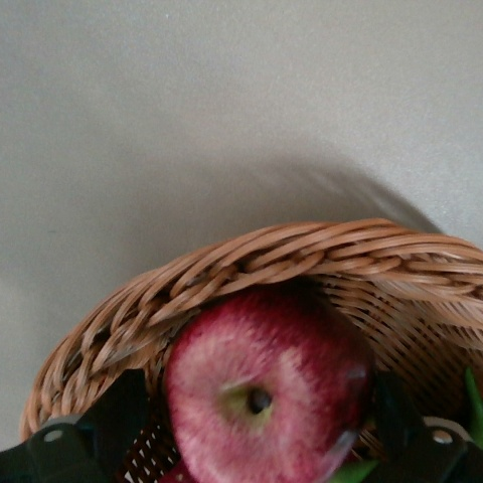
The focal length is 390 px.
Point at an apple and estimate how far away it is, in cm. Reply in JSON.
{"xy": [269, 381], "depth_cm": 11.9}
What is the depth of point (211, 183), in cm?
18.1
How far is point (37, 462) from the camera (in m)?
0.096
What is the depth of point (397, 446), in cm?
11.8
